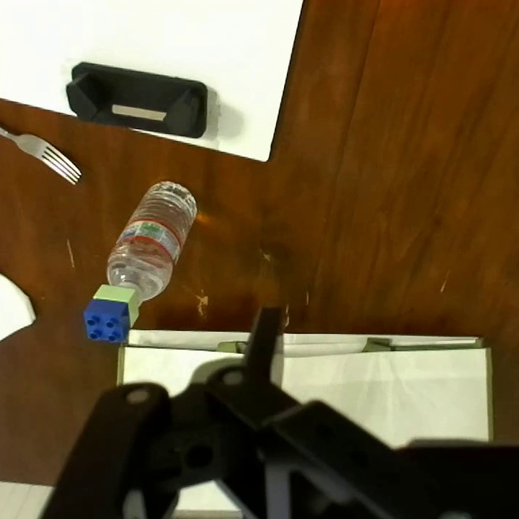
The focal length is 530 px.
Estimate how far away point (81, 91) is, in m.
0.524
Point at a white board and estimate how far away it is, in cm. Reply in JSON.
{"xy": [217, 42], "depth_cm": 54.3}
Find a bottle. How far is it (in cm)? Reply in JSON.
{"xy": [149, 244], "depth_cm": 52.7}
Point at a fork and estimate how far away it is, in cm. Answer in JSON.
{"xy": [34, 146], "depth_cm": 61.0}
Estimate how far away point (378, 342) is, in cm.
78.9
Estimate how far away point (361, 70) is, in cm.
56.5
